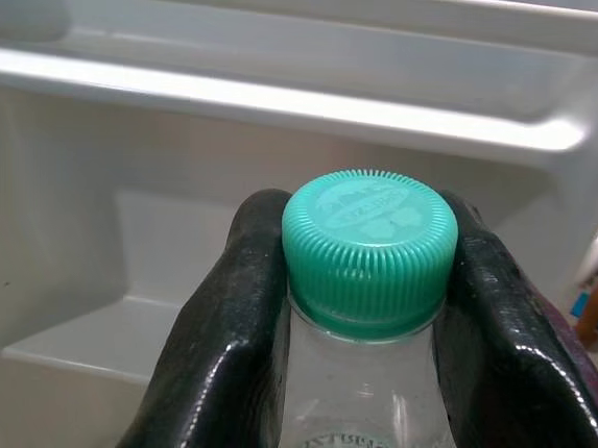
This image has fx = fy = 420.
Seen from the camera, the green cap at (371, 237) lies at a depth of 0.067 metres.
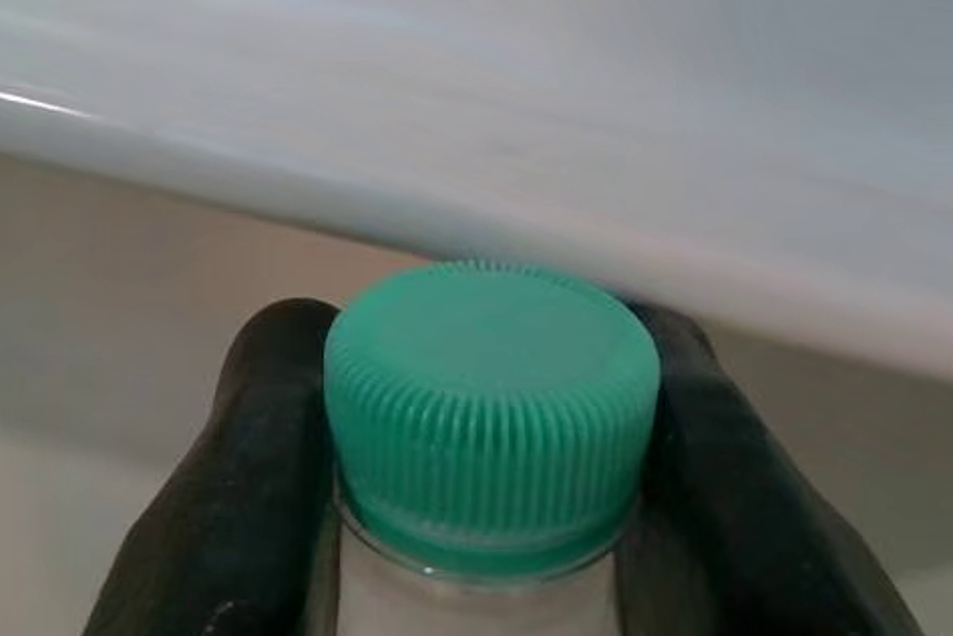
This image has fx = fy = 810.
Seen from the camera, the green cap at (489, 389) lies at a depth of 0.066 metres.
